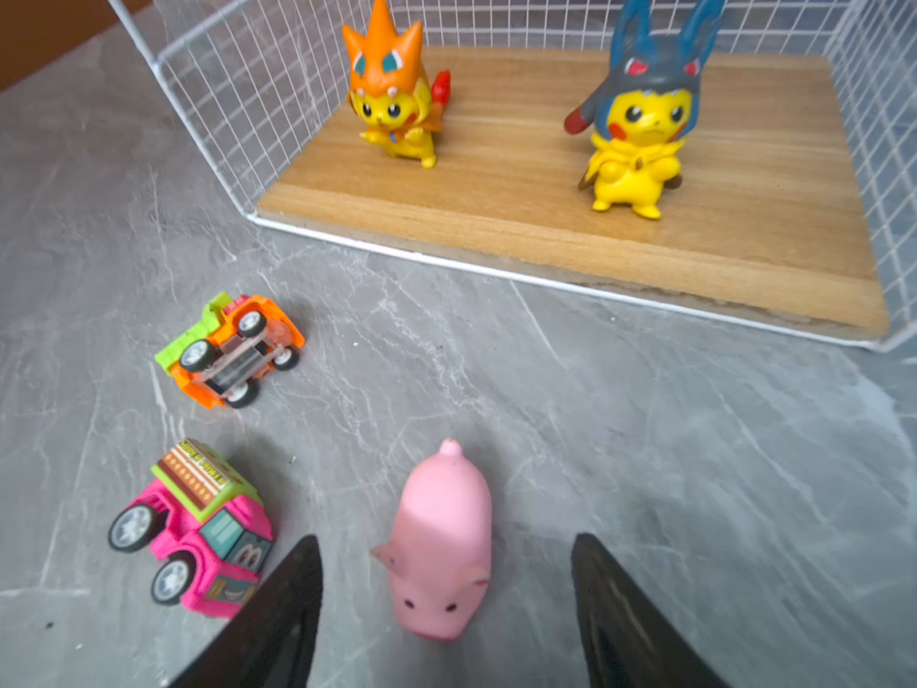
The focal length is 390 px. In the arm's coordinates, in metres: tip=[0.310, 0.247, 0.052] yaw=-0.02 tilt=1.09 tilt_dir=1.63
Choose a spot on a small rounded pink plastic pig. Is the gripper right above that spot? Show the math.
Small rounded pink plastic pig: pixel (441, 517)
Spot straight below the gripper: (448, 559)
Error right in the image: about -0.001 m
Error up in the image: about 0.009 m
Image right, in the arm's axes = (cos(yaw), sin(yaw)) = (cos(-0.02), sin(-0.02)) = (1.000, -0.020)
Image up, in the arm's axes = (-sin(yaw), cos(yaw)) = (0.020, 1.000)
Move = error right * image right + error up * image up = -0.001 * (1.000, -0.020) + 0.009 * (0.020, 1.000) = (-0.001, 0.009) m
Goal = tip + move = (0.310, 0.247) + (-0.001, 0.009) = (0.309, 0.256) m
Distance to move = sqrt((-0.001)^2 + 0.009^2) = 0.009 m
Lined up (within 0.02 m)? 0.009 < 0.02, so yes
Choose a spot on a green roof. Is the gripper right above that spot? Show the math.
Green roof: pixel (203, 477)
Spot straight below the gripper: (448, 559)
Error right in the image: about -0.082 m
Error up in the image: about 0.024 m
Image right, in the arm's axes = (cos(yaw), sin(yaw)) = (cos(-0.02), sin(-0.02)) = (1.000, -0.020)
Image up, in the arm's axes = (-sin(yaw), cos(yaw)) = (0.020, 1.000)
Move = error right * image right + error up * image up = -0.082 * (1.000, -0.020) + 0.024 * (0.020, 1.000) = (-0.082, 0.026) m
Goal = tip + move = (0.310, 0.247) + (-0.082, 0.026) = (0.228, 0.273) m
Distance to move = sqrt((-0.082)^2 + 0.026^2) = 0.086 m
Lined up (within 0.02 m)? 0.086 >= 0.02, so no
